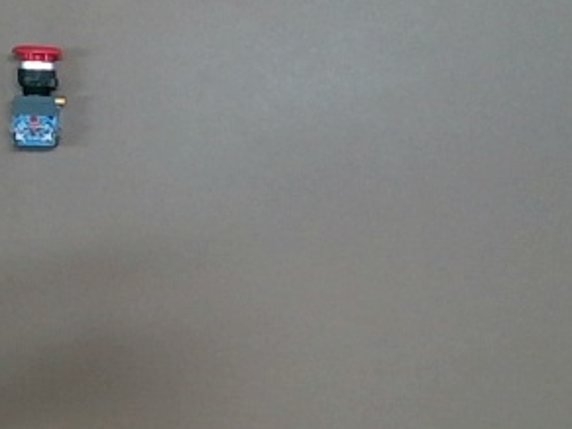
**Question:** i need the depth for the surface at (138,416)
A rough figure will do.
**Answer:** 0.62 meters

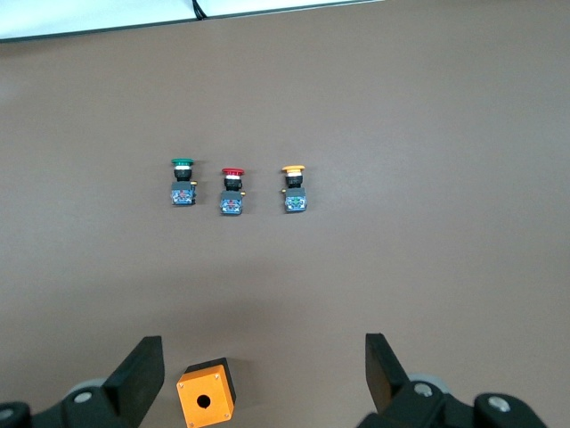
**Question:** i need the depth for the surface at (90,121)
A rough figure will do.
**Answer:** 0.61 meters

